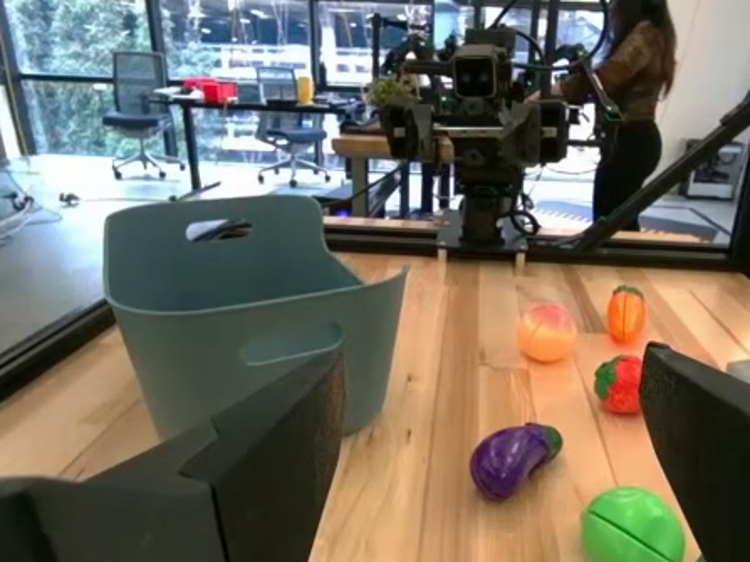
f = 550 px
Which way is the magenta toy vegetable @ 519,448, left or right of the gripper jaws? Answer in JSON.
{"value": "right"}
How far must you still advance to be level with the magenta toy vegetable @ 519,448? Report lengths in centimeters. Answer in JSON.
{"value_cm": 18.3}
